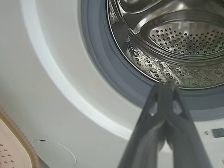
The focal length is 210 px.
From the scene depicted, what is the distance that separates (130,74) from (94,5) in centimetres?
15.1

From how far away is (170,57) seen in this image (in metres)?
0.737

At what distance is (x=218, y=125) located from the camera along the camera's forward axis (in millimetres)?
370

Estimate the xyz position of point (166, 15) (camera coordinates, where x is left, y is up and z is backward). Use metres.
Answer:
(-0.173, 0.222, -0.661)

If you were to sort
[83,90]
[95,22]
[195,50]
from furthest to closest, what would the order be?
[195,50] → [83,90] → [95,22]

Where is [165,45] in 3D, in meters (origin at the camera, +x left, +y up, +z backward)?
(-0.185, 0.135, -0.728)

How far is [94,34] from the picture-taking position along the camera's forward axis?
1.159ft

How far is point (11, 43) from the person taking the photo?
1.298 ft

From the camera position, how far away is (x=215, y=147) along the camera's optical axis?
15.39 inches

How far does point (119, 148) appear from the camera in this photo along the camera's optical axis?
47.1 cm

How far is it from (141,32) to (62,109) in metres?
0.406

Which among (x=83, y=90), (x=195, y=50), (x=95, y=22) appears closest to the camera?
(x=95, y=22)

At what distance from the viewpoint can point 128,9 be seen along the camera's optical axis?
0.704 m

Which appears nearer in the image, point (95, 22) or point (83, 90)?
point (95, 22)

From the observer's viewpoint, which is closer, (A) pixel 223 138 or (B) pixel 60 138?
(A) pixel 223 138

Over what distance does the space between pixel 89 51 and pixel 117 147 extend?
0.718 feet

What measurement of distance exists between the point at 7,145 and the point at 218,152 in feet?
1.314

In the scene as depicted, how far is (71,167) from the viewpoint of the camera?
1.921 feet

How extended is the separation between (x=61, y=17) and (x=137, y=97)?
18.3 cm

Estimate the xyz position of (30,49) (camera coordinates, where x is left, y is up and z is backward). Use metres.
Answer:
(0.129, 0.057, -0.389)

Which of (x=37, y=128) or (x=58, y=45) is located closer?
(x=58, y=45)

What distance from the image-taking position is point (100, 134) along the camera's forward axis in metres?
0.462

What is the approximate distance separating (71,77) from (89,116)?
8.4 cm
